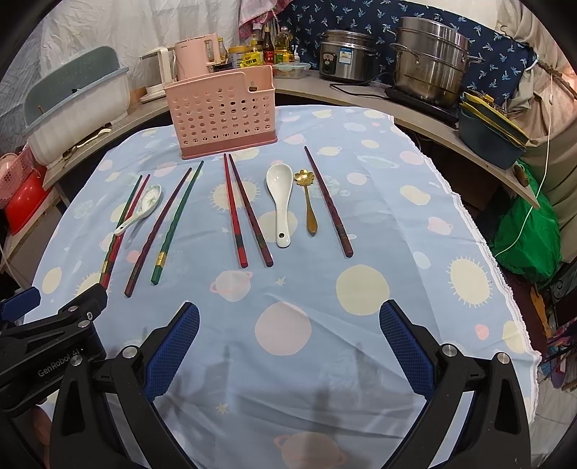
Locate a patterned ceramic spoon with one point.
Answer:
[138, 209]

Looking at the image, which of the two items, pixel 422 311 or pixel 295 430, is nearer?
pixel 295 430

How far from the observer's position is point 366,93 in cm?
66.9

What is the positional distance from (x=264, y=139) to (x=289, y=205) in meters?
0.185

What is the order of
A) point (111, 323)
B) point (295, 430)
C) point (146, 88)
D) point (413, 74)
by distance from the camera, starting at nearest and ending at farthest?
1. point (295, 430)
2. point (111, 323)
3. point (413, 74)
4. point (146, 88)

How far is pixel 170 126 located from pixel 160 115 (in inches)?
4.96

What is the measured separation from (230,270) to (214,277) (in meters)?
0.019

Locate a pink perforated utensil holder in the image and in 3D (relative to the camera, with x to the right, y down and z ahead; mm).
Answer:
(222, 114), at (-115, -217, 322)

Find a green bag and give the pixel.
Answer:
(526, 232)

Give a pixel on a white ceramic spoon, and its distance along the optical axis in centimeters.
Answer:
[281,201], 28.3 centimeters

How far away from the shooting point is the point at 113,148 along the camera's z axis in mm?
456

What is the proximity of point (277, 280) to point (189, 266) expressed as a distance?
0.319 ft

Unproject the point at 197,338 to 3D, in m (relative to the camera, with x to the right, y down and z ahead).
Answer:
(-0.083, 0.085, 0.173)

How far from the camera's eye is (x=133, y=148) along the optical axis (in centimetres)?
41.7

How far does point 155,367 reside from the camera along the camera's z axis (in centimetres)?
6.2

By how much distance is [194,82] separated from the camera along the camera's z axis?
0.259 metres

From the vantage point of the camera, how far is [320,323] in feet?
0.598

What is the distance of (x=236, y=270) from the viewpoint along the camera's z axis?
22.2 centimetres

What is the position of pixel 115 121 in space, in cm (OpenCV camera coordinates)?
(-57.4, -40.0, 48.2)

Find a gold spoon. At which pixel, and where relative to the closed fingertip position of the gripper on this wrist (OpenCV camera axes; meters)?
[308, 201], offset (0.022, -0.089, 0.155)

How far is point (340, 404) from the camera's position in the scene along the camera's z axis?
0.445 feet

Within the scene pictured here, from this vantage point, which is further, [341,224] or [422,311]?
[341,224]
